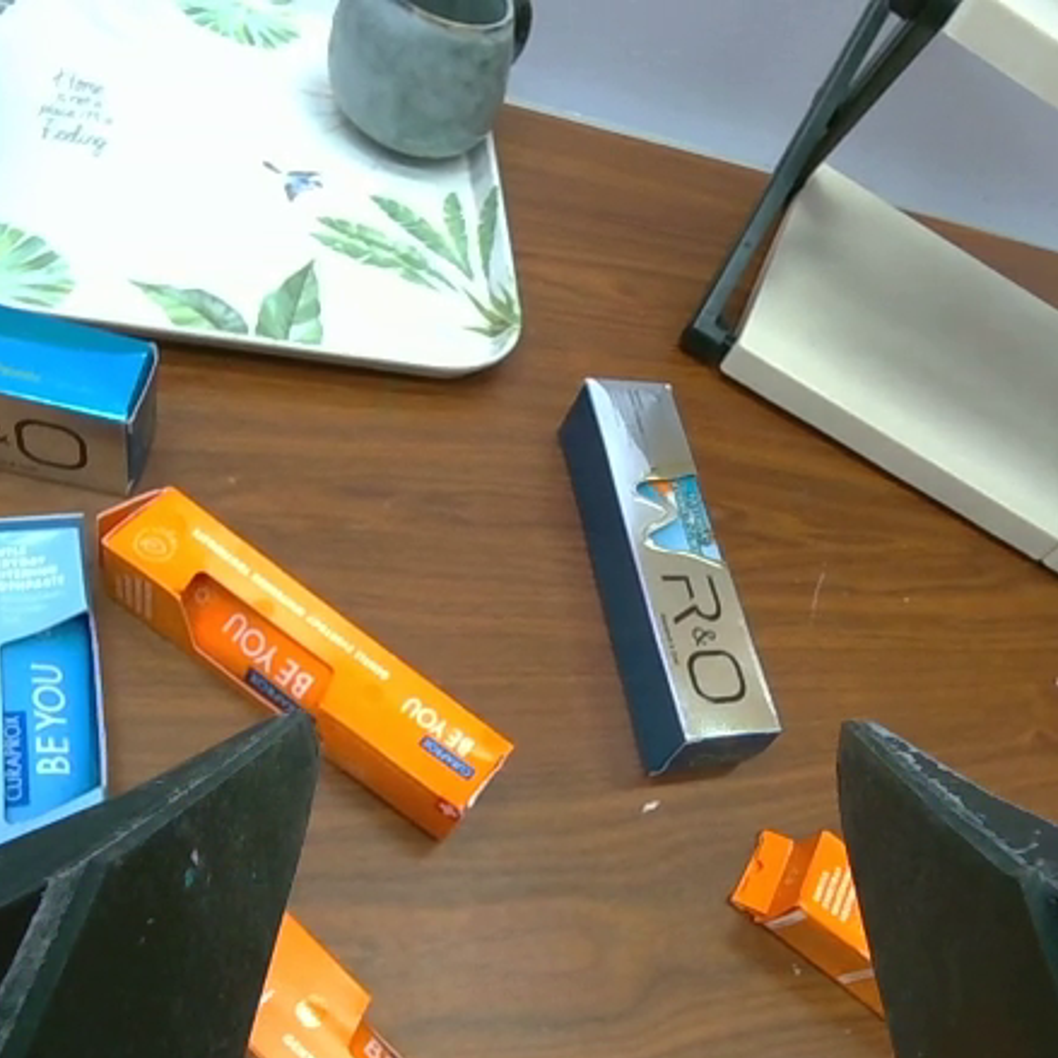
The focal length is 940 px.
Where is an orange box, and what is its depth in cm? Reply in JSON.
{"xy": [172, 565], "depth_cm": 33.0}
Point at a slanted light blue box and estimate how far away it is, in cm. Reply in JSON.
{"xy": [27, 661], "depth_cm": 30.3}
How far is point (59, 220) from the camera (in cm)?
42.1
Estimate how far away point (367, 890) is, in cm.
33.3
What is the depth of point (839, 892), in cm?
36.7
